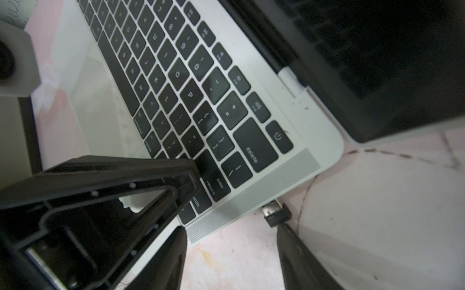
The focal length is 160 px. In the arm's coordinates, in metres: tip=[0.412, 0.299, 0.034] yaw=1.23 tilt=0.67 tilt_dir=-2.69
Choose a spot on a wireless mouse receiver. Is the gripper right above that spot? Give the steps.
Wireless mouse receiver: pixel (276, 212)
Where the gripper would land: (244, 221)
Gap right in the picture ≈ 0.023 m
Gap up in the picture ≈ 0.012 m
Picture right, in the arm's axes = (cos(yaw), sin(yaw)) = (cos(1.23), sin(1.23)) = (0.334, 0.942)
Picture up, in the arm's axes = (-sin(yaw), cos(yaw)) = (-0.942, 0.334)
Move = gap right × picture right + gap up × picture up = 0.023 × (0.334, 0.942) + 0.012 × (-0.942, 0.334) = (-0.004, 0.026) m
Goal = tip + move = (0.412, 0.299) + (-0.004, 0.026) = (0.408, 0.325) m
Length of the move = √((-0.004)² + 0.026²) = 0.026 m
Lined up (within 0.02 m)? 0.026 ≥ 0.02, so no
